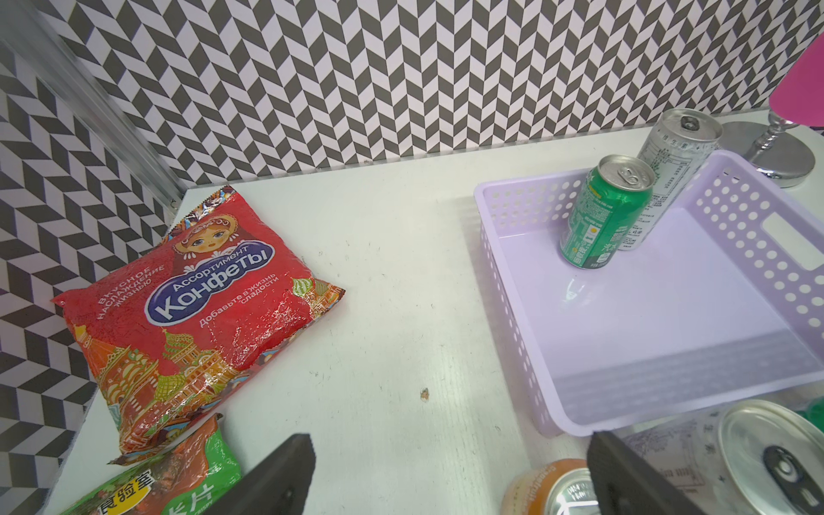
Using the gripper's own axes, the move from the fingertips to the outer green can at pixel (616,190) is 6.8 inches to the right, 1.3 inches up and 8.9 inches forward.
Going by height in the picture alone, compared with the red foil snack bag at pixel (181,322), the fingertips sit lower.
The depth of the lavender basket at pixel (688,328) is 12.7 inches.
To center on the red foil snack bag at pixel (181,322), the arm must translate left.
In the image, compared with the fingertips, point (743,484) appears lower.
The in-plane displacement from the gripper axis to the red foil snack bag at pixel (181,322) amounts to 10.4 inches to the left and 3.4 inches down.
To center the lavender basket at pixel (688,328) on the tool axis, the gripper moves 11.0 inches to the right and 4.1 inches down.
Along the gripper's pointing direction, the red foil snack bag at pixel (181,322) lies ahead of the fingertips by 7.1 inches.
